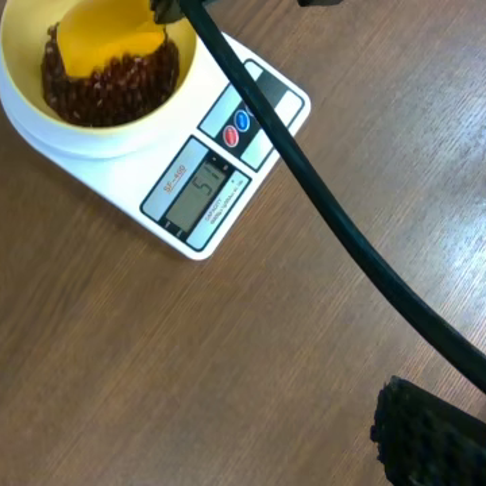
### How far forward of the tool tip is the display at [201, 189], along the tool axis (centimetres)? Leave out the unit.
23.3

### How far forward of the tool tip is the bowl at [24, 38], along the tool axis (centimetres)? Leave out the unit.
24.2

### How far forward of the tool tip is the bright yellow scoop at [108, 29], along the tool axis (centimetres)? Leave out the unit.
20.8

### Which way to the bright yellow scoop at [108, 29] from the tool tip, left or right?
left

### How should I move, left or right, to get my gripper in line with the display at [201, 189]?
right

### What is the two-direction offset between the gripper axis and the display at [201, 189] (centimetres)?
right: 1.6 / down: 3.3

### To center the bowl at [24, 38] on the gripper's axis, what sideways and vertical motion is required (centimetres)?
left: 10.1 / up: 6.7

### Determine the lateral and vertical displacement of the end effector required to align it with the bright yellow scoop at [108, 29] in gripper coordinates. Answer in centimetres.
left: 4.1 / up: 7.3

